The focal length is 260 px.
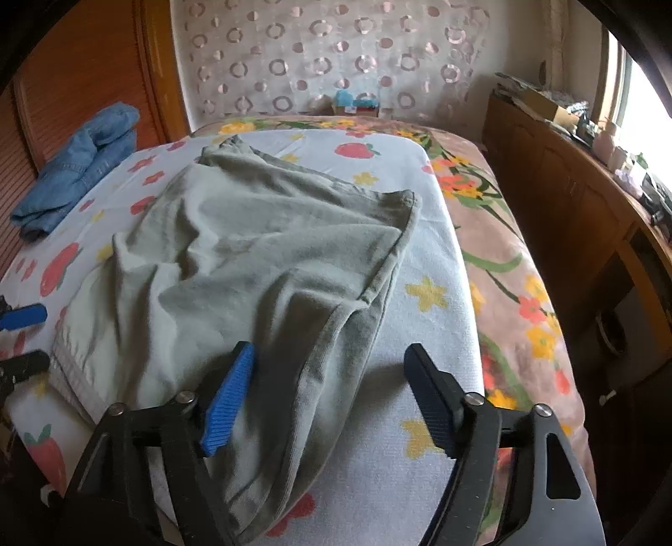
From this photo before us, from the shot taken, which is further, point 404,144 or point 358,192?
point 404,144

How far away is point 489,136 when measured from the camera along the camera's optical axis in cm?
143.2

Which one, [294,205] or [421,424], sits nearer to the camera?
[421,424]

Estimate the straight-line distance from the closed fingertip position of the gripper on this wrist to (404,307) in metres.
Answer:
0.05

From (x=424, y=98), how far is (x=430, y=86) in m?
0.12

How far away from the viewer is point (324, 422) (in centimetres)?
9.7

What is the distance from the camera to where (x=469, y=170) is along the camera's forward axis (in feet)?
2.68

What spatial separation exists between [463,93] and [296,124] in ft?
4.25

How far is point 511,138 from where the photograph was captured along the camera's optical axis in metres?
1.16

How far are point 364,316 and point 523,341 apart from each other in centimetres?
44.2

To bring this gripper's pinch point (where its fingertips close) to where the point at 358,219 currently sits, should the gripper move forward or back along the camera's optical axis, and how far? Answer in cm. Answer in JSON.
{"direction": "forward", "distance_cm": 5.4}

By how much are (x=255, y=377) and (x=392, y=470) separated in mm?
76

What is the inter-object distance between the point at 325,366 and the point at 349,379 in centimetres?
1.6

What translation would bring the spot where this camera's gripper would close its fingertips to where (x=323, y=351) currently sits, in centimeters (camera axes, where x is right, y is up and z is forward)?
(-0.3, 0.6, -2.5)

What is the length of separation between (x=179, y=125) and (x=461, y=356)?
2417 millimetres

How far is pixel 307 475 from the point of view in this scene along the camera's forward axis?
0.09 meters

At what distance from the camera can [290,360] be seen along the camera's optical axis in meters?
0.11

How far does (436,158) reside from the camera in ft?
2.87

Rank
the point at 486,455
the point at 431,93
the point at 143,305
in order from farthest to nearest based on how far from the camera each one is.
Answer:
the point at 431,93, the point at 143,305, the point at 486,455

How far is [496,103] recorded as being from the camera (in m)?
1.24

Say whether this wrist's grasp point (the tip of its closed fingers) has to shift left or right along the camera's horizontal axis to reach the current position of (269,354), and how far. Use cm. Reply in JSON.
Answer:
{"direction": "left", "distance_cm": 3.0}

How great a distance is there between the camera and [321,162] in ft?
0.84

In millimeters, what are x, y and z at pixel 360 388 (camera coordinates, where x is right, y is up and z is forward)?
(15, -51, 113)

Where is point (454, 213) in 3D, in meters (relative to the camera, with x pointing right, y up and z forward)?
(0.338, 0.174, 0.625)

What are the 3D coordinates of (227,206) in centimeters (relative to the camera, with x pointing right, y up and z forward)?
(-7.8, 5.5, 18.4)

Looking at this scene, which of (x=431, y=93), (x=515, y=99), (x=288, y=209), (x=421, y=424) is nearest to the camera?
(x=421, y=424)

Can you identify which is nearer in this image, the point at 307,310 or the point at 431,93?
the point at 307,310
